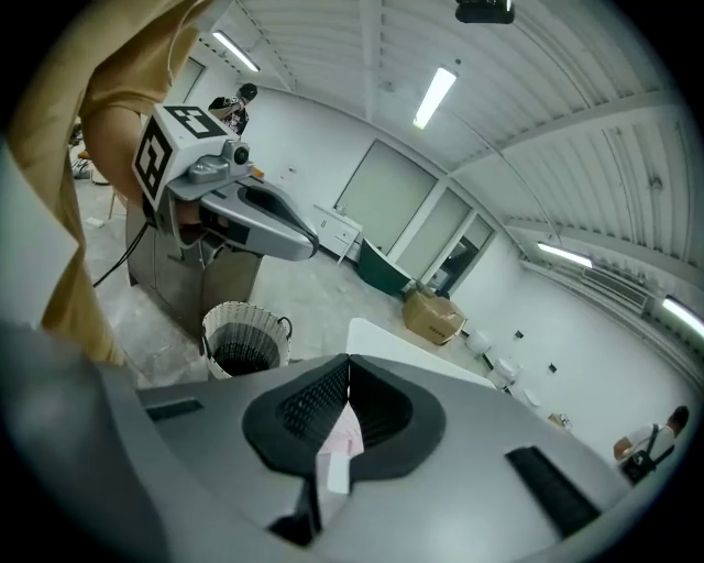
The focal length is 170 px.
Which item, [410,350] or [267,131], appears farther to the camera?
[267,131]

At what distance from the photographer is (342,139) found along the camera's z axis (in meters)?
2.83

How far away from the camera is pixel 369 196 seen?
10.689 ft

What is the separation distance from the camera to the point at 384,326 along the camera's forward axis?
2.15 metres

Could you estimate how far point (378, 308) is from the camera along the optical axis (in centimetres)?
249.6

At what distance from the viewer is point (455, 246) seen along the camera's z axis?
3.45m

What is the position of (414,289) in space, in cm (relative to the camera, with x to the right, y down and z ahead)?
(128.1, 25.5, 324.3)

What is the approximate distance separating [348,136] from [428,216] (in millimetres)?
2335

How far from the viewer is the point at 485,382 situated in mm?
1010

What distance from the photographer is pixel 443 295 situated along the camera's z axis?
3087mm

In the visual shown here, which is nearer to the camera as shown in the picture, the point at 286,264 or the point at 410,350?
the point at 410,350

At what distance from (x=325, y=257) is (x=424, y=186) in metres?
2.51

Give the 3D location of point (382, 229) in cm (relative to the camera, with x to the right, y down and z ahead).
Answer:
(67.7, -103.4, 347.9)

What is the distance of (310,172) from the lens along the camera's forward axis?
311.0 centimetres

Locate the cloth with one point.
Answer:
[340,441]

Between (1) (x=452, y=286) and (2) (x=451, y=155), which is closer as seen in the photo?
(2) (x=451, y=155)

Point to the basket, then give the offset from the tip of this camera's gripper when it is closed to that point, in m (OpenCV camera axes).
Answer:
(245, 341), offset (-0.583, 0.309, 0.707)

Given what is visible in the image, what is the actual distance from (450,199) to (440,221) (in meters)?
0.52

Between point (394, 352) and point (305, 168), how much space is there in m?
3.70
